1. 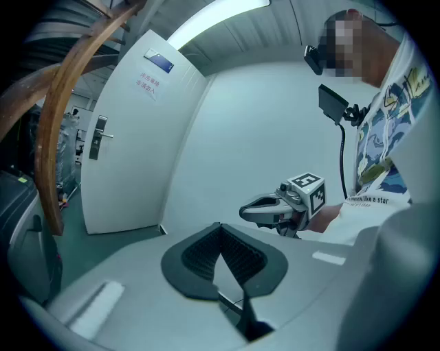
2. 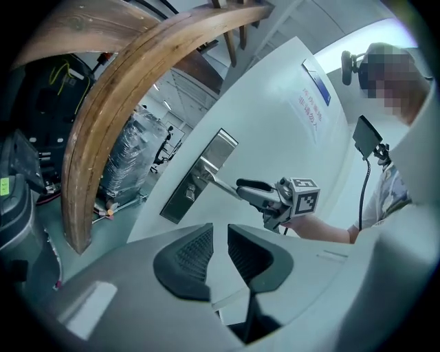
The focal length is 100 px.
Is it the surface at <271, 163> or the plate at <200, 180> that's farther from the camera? the surface at <271, 163>
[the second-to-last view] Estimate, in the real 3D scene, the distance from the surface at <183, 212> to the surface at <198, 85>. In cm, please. 138.5 cm
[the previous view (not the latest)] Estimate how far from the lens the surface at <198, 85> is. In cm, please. 92.5 cm
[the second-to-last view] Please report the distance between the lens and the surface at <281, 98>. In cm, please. 61.5 cm
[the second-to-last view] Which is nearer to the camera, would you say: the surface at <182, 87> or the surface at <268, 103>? the surface at <268, 103>
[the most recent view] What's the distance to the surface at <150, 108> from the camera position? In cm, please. 287.1 cm
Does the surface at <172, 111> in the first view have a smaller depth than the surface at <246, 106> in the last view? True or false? false
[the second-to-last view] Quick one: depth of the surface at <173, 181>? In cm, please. 109.3 cm
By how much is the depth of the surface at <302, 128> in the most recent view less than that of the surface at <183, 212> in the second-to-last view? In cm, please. 65.3 cm
